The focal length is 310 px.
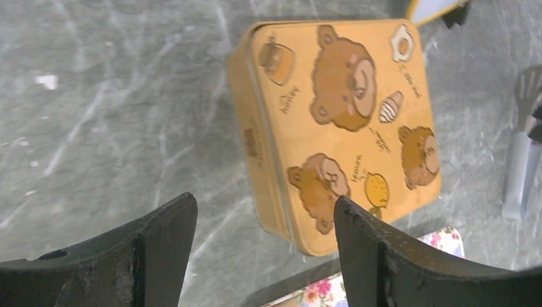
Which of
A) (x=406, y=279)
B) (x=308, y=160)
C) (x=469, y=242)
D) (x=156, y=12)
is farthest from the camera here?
(x=469, y=242)

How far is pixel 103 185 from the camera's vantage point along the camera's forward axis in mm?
242

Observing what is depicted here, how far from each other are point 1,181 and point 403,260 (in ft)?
0.86

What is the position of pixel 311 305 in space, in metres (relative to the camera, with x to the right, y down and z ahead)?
(0.040, 0.150, 0.302)

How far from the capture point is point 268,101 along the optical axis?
0.23m

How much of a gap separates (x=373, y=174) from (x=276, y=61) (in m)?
0.13

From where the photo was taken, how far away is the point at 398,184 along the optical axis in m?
0.29

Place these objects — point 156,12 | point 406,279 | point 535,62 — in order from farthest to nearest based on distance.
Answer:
point 535,62, point 156,12, point 406,279

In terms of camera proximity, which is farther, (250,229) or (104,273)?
(250,229)

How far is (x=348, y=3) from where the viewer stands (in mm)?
361

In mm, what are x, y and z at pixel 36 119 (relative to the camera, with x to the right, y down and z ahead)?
(-172, -25, 229)

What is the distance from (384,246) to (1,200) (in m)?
0.26

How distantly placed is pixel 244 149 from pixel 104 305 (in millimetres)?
223

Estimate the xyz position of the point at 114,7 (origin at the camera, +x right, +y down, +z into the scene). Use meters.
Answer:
(-0.128, -0.119, 0.258)

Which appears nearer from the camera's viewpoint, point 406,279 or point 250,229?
point 406,279

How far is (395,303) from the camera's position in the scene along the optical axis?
2.76 inches

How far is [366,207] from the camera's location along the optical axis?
263 millimetres

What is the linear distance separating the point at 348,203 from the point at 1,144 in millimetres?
241

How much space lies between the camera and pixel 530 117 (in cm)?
45.2

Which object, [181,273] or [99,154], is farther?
[99,154]

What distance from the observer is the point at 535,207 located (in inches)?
18.98

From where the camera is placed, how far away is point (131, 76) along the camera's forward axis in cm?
25.9

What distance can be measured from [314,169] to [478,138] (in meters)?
0.33
